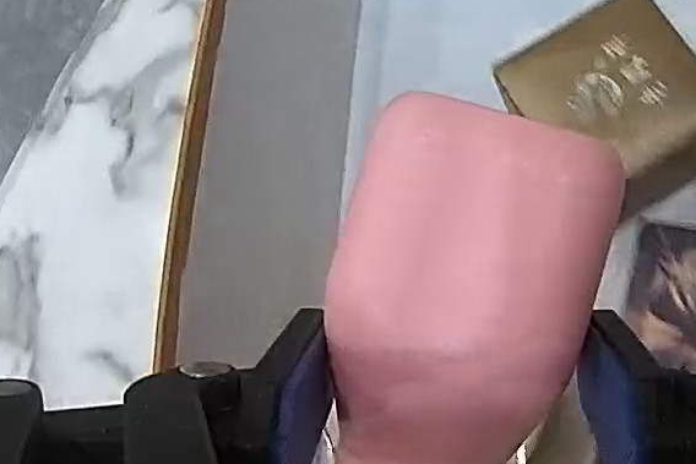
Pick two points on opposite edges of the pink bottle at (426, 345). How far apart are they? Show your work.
Real size ~ 3.8 cm
Edges: (323, 317), (566, 385)
Apparent size = sqrt((566 - 323)**2 + (385 - 317)**2) = 252 px
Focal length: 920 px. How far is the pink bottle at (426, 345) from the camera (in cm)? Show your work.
Depth = focal length * real size / apparent size = 920 * 3.8 / 252 = 13.9 cm
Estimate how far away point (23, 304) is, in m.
0.350
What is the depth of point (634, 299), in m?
0.277
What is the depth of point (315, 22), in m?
0.314
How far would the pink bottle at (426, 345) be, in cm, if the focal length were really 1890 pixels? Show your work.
Depth = focal length * real size / apparent size = 1890 * 3.8 / 252 = 28.5 cm
